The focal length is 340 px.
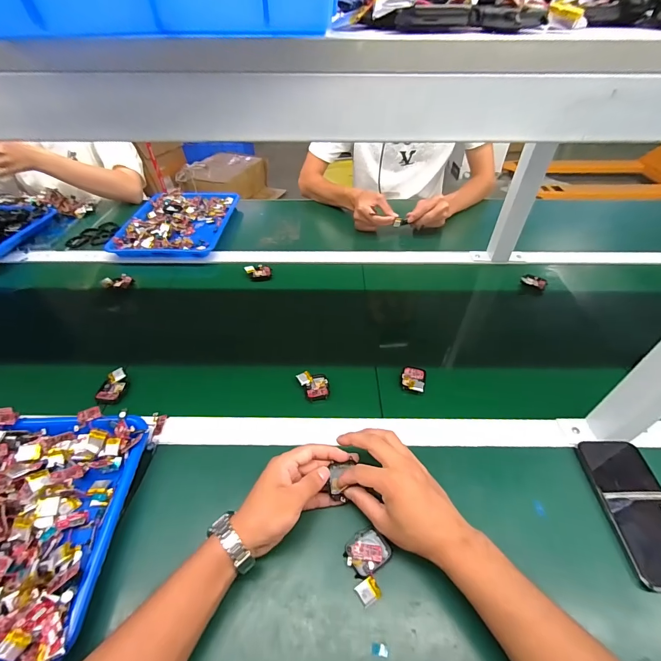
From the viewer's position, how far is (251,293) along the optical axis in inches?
52.41

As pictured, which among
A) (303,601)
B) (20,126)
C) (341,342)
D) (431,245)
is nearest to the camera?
(20,126)

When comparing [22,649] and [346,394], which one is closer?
[22,649]

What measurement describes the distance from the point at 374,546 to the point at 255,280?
0.534 meters

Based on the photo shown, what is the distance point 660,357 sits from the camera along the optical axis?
374mm

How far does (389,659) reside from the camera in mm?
314

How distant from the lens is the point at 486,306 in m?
0.803

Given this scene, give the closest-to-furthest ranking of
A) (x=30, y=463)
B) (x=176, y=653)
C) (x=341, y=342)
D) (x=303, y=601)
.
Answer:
(x=176, y=653)
(x=303, y=601)
(x=30, y=463)
(x=341, y=342)

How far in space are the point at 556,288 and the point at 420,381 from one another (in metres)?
0.393

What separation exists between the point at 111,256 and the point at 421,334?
3.065ft

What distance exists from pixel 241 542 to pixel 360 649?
0.149 meters

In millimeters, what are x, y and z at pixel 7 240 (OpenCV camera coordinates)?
(-708, -196, 750)

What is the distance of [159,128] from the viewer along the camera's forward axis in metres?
0.223

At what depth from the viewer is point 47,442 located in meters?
0.431

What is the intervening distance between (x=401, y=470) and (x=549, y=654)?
0.170 m

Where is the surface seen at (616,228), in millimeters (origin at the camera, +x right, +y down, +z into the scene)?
(1252, -445, 1498)

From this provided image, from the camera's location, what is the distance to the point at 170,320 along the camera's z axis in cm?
126.0

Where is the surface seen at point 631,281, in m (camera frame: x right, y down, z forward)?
(0.629, -0.102, 0.714)

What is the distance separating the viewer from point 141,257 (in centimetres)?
76.7

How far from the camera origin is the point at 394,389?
528 mm

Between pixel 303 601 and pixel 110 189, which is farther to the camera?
pixel 110 189

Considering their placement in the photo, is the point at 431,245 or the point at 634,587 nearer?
the point at 634,587

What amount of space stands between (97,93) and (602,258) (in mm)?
776
